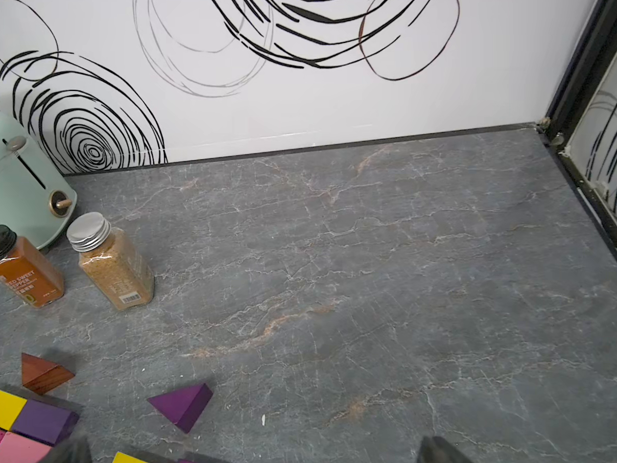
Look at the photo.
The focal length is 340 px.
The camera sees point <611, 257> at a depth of 39 cm.
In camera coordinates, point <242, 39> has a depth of 51 cm.
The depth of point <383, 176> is 51 cm.
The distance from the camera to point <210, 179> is 54 cm.
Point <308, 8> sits 49 cm from the camera.
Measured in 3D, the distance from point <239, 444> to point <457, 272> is 28 cm.
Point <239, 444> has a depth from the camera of 29 cm.
